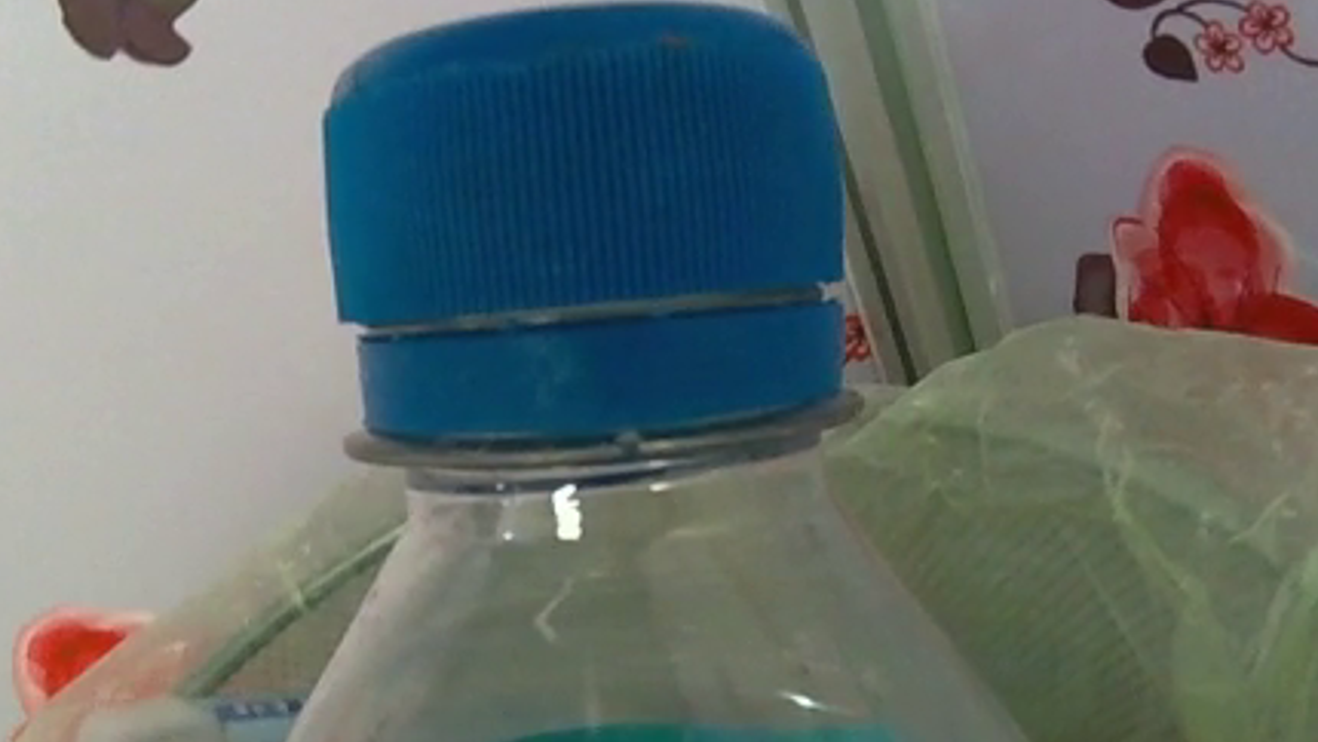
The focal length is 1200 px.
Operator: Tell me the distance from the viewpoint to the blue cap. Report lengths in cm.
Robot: 6.9 centimetres, roughly.
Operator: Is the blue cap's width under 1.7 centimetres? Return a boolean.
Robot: False
